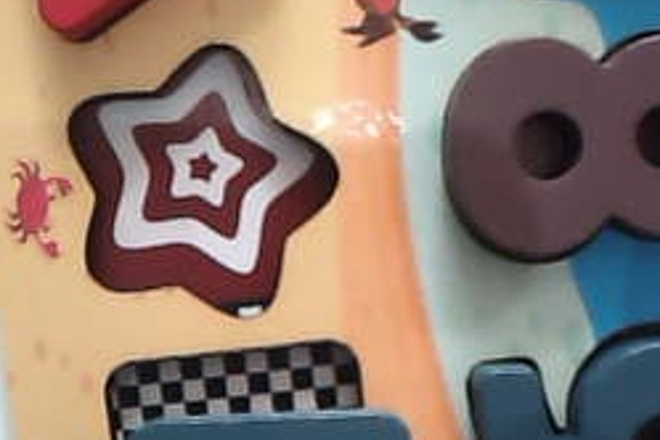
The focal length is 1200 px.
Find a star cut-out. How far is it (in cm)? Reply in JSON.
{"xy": [170, 229], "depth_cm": 16.1}
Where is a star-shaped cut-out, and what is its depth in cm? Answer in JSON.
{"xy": [205, 165], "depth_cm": 16.0}
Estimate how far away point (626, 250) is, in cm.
15.8
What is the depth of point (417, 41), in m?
0.15
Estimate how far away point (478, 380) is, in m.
0.16
